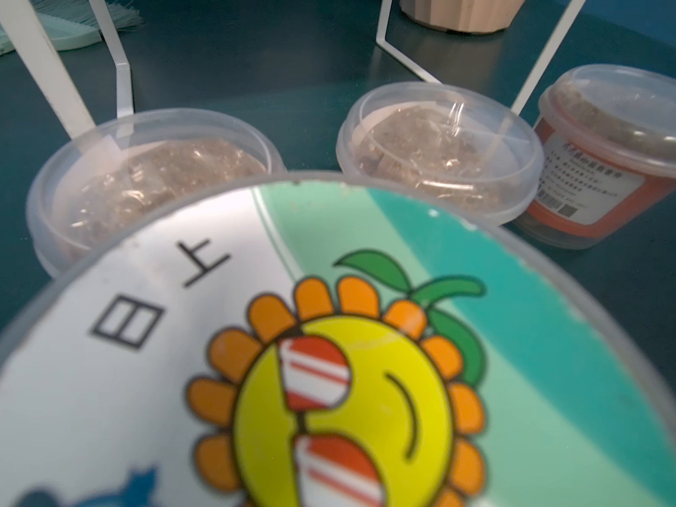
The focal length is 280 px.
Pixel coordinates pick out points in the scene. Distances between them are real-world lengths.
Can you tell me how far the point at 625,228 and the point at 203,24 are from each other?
42.6 cm

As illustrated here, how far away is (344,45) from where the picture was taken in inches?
12.96

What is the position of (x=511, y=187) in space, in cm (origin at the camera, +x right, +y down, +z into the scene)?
(5.9, -2.1, 10.6)

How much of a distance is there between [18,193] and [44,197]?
0.131 metres

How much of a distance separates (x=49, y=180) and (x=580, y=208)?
0.715ft

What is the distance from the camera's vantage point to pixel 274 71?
275mm

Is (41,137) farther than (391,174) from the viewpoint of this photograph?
Yes

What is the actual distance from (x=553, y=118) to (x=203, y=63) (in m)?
0.283

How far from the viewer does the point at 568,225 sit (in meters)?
0.163

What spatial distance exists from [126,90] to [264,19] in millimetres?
210

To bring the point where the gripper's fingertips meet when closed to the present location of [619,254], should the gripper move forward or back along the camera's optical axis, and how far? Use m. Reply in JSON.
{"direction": "forward", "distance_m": 0.092}

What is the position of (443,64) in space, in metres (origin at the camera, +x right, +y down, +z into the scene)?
(0.108, -0.184, 0.325)

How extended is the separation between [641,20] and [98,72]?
0.690 m

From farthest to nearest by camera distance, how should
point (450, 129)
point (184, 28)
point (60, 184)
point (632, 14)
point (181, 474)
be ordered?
point (632, 14), point (184, 28), point (450, 129), point (60, 184), point (181, 474)

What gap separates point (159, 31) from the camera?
0.307 meters

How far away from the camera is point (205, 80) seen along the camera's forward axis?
25.1cm

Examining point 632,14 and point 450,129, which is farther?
point 632,14

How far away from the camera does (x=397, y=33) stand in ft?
1.203

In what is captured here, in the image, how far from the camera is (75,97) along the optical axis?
0.107 metres

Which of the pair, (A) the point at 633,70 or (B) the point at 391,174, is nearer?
(B) the point at 391,174

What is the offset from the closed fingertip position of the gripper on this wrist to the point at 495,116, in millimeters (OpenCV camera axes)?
(76, -111, 42)

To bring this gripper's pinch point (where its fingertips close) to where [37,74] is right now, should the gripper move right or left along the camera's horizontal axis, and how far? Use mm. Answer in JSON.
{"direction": "left", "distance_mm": 99}

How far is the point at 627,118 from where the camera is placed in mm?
142

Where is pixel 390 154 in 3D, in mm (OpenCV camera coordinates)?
(18, -33, 110)

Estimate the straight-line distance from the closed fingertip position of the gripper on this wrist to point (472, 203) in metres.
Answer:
0.090

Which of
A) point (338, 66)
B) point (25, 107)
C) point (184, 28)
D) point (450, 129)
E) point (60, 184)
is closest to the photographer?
point (60, 184)

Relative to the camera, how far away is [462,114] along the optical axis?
13.4 cm
